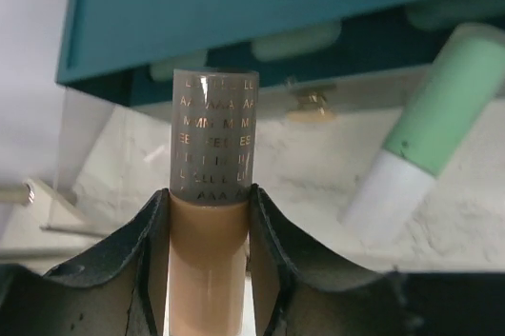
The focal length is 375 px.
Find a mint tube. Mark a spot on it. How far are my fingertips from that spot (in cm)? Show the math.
Where the fingertips would meet: at (212, 197), depth ≈ 14.9 cm
Mint tube: at (440, 125), depth ≈ 17.8 cm
Forward = object depth − fingertip depth = 17.8 − 14.9 = 2.9 cm
Right of the fingertips ≈ 11.0 cm
Down from the fingertips ≈ -3.1 cm
Distance = √(forward² + right² + down²) = √(2.9² + 11.0² + (-3.1)²) = 11.8 cm
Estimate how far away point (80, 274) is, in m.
0.069
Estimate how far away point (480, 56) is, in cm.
17.2
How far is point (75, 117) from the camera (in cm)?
47.9
